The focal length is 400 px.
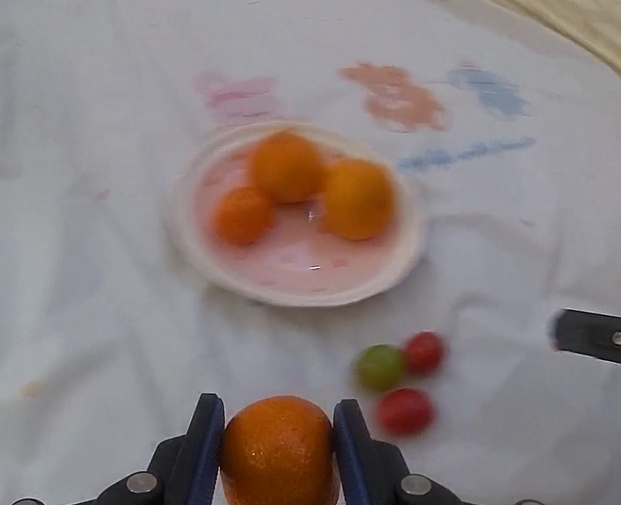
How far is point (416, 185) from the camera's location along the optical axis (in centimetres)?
36.0

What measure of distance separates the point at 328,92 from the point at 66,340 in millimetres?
358

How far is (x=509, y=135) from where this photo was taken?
43.0cm

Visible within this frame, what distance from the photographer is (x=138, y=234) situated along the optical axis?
0.28 metres

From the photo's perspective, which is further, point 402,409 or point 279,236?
point 279,236

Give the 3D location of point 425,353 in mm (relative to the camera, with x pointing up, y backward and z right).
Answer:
(-66, -253, 78)

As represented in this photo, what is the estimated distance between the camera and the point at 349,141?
36.7 centimetres

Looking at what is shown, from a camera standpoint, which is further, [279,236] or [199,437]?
[279,236]

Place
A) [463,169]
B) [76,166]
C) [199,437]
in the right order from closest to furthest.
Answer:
[199,437]
[76,166]
[463,169]

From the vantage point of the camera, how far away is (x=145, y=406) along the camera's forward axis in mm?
208

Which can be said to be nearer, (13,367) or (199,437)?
(199,437)

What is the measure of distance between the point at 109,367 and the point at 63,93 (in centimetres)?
33.3

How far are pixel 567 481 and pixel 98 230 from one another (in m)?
0.40

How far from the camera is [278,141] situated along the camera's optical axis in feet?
1.01

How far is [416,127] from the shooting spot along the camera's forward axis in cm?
40.8

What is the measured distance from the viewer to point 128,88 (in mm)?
379

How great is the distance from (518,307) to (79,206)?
14.59 inches

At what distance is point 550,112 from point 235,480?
24.00 inches

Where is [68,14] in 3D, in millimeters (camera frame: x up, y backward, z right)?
(382, -444, -350)

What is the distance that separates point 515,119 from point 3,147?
594 millimetres

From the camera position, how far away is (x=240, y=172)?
1.124ft

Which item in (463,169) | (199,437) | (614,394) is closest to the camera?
(199,437)

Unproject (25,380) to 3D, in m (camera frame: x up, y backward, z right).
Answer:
(-0.074, -0.191, -0.177)
